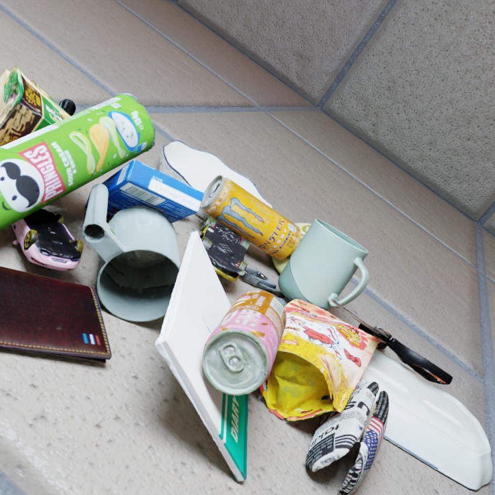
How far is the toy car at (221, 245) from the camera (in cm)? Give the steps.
Edges: (199, 233), (246, 266)
Physical size ~ 7.5 cm
Apparent size = sqrt((246 - 199)**2 + (266 - 233)**2) = 57 px
Focal length ~ 630 px
Distance = focal length * physical size / apparent size = 630 * 7.5 / 57 = 82.9 cm
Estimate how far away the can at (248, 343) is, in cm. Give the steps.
Edges: (261, 291), (227, 394)
Physical size ~ 9.8 cm
Apparent size = sqrt((261 - 227)**2 + (394 - 291)**2) = 108 px
Distance = focal length * physical size / apparent size = 630 * 9.8 / 108 = 57.2 cm
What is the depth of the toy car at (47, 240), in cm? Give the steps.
Edges: (28, 215), (71, 270)
Physical size ~ 6.9 cm
Apparent size = sqrt((71 - 28)**2 + (270 - 215)**2) = 70 px
Distance = focal length * physical size / apparent size = 630 * 6.9 / 70 = 62.1 cm
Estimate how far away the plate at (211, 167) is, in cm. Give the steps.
Edges: (160, 160), (269, 204)
Physical size ~ 19.0 cm
Apparent size = sqrt((269 - 160)**2 + (204 - 160)**2) = 118 px
Distance = focal length * physical size / apparent size = 630 * 19.0 / 118 = 101.4 cm
